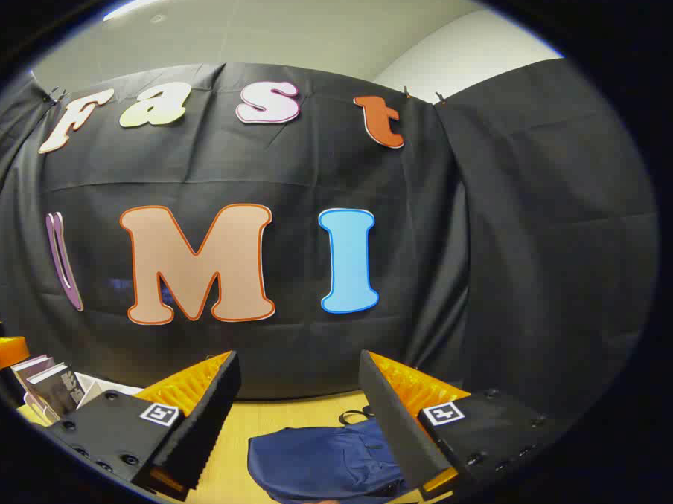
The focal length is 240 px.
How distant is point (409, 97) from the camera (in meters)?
0.811

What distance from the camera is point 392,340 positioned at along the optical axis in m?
0.637

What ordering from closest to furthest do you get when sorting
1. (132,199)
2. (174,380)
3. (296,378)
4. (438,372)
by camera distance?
(174,380)
(132,199)
(296,378)
(438,372)

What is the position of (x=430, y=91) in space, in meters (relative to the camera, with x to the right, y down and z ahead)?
(0.543, -0.957, 0.918)

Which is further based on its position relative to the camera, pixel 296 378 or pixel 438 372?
pixel 438 372

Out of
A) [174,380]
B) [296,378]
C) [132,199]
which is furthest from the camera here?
[296,378]

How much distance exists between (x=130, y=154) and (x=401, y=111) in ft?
3.150

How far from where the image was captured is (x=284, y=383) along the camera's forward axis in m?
0.526

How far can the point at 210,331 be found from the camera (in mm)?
464

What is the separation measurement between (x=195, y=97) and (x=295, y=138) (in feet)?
1.170

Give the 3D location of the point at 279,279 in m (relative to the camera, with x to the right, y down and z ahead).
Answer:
(-0.130, 0.073, 0.532)

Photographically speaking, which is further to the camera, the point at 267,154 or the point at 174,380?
the point at 267,154

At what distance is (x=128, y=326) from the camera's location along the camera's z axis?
1.249 feet

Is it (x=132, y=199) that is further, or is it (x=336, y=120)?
(x=336, y=120)

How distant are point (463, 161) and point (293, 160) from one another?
656 millimetres

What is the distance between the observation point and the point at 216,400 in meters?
0.078

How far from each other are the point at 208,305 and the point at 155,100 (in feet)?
2.328

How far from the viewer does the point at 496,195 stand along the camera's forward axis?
669 millimetres

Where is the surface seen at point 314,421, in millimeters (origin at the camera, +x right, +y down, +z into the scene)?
(-40, 529, 497)

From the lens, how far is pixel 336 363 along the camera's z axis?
0.572 m

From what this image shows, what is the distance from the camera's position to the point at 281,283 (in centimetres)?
53.2

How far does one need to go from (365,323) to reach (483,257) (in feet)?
1.596

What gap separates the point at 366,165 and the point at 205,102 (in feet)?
1.758
